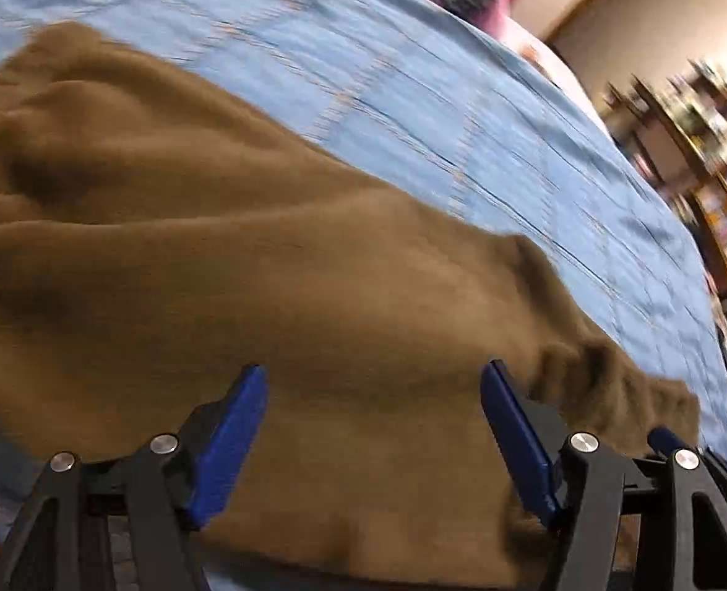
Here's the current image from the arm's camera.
- between the spot at pixel 471,426 and the spot at pixel 630,69 which is further from camera
= spot at pixel 630,69
- Next: the spot at pixel 448,424 or the blue checked bedspread at 379,62, which is closer to the camera? Not visible? Then just say "skip".
= spot at pixel 448,424
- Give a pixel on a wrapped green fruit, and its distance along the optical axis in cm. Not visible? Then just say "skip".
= skip
- Of the two, the spot at pixel 386,452 and the spot at pixel 404,82, which one is farther back?
= spot at pixel 404,82
